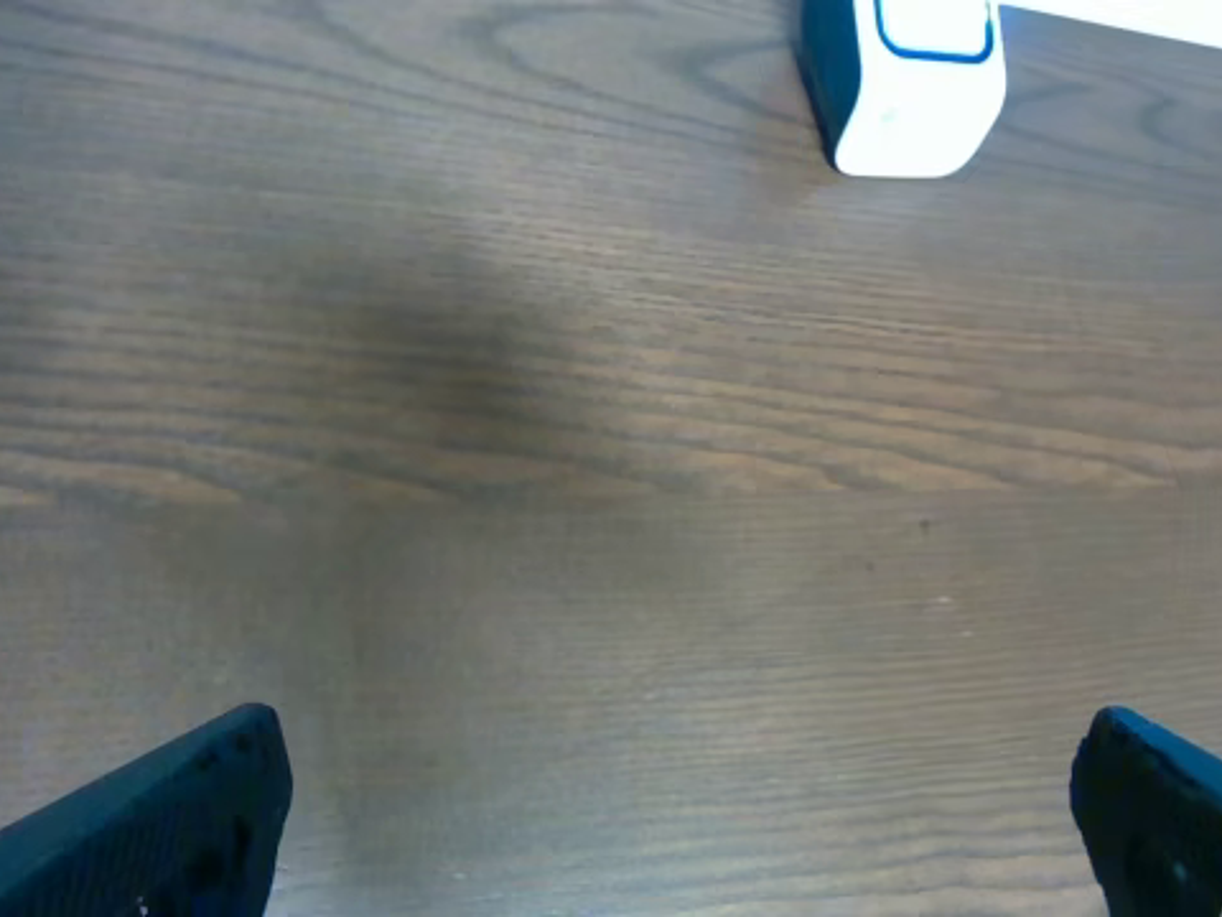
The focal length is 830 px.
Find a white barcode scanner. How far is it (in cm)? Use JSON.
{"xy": [897, 54], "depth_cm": 40.3}
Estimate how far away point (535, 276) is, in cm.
37.5
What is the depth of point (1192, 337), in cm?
49.0
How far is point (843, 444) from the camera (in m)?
0.39
